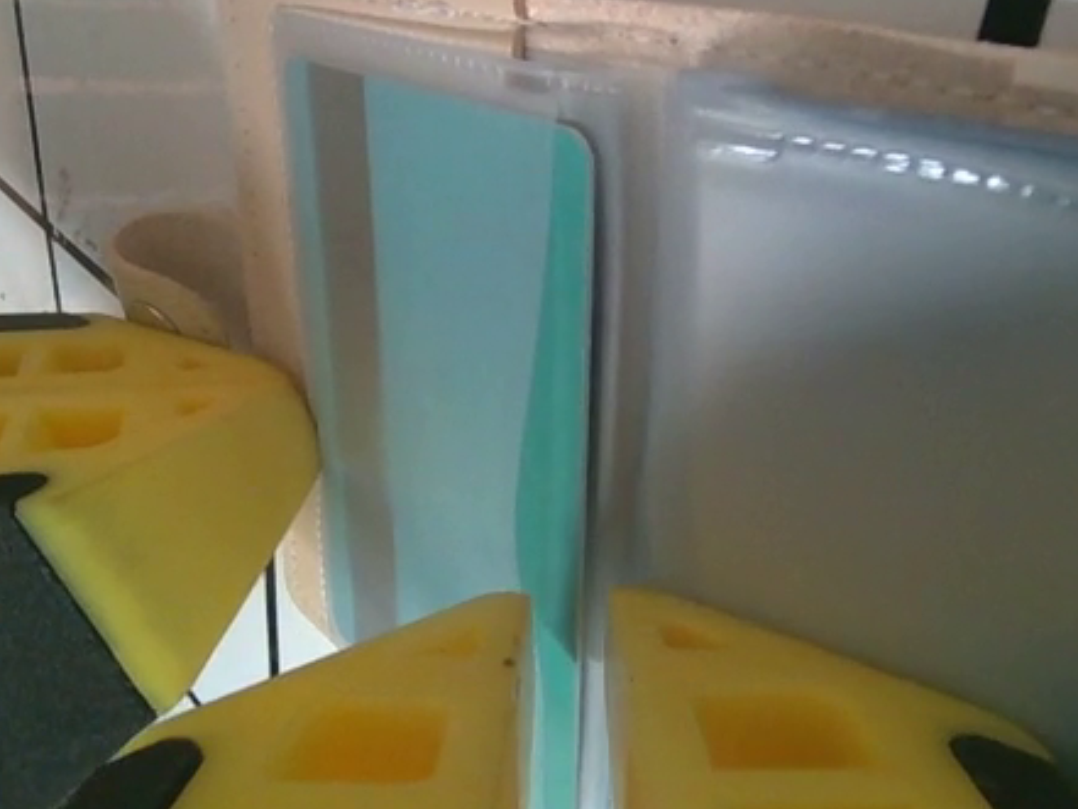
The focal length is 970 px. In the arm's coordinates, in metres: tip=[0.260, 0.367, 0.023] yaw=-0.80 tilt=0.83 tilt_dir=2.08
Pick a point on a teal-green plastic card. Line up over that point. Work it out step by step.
Teal-green plastic card: pixel (451, 394)
Spot straight below the gripper: (593, 623)
Gap right in the image ≈ -0.021 m
Gap up in the image ≈ 0.018 m
Image right, in the arm's axes = (cos(yaw), sin(yaw)) = (cos(-0.80), sin(-0.80)) = (0.697, -0.717)
Image up, in the arm's axes = (-sin(yaw), cos(yaw)) = (0.717, 0.697)
Move = gap right × image right + gap up × image up = -0.021 × (0.697, -0.717) + 0.018 × (0.717, 0.697) = (-0.002, 0.028) m
Target = tip + move = (0.260, 0.367) + (-0.002, 0.028) = (0.258, 0.395) m
Length of the move = √((-0.002)² + 0.028²) = 0.028 m
Already lined up (within 0.02 m)? 0.028 ≥ 0.02, so no
